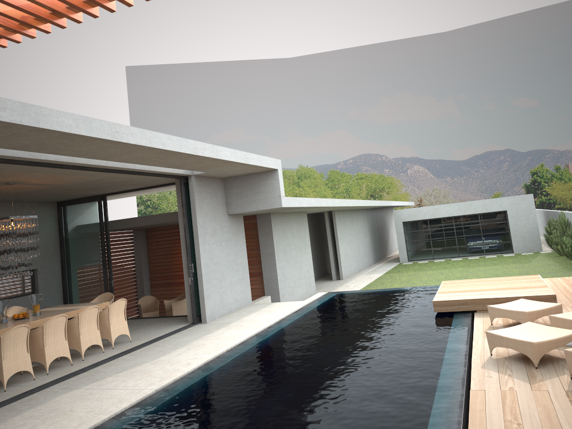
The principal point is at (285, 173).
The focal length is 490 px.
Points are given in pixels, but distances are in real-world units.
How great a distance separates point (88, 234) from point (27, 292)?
6.52 ft

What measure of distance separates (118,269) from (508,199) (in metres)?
18.5

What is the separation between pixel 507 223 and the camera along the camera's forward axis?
24416 mm

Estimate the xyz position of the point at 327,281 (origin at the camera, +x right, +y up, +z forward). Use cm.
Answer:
(177, -463, 2102)

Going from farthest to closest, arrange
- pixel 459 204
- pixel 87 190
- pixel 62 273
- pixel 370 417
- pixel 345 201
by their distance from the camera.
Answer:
pixel 459 204, pixel 345 201, pixel 62 273, pixel 87 190, pixel 370 417

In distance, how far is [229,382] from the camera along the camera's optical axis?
20.6ft

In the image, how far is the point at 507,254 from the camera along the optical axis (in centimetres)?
2379

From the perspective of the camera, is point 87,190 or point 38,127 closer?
point 38,127

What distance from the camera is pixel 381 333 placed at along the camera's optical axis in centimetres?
796

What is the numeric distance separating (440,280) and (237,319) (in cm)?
941

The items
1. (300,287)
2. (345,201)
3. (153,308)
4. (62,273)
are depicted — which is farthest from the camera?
(345,201)

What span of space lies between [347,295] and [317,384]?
6.76 metres

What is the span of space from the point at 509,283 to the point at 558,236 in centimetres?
1141

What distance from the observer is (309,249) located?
17.6m

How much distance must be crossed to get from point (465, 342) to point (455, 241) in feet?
63.7

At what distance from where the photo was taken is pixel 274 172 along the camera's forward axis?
11911 millimetres

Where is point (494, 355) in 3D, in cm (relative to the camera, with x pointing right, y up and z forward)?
(259, -226, 612)

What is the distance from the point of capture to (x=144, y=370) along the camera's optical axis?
739 centimetres

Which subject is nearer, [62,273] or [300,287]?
[62,273]

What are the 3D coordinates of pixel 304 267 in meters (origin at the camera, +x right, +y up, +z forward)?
(0.62, -3.24, 16.85)

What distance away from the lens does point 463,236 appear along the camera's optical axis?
25124mm

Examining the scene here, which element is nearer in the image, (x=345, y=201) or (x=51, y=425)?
(x=51, y=425)

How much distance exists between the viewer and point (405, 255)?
26010 mm
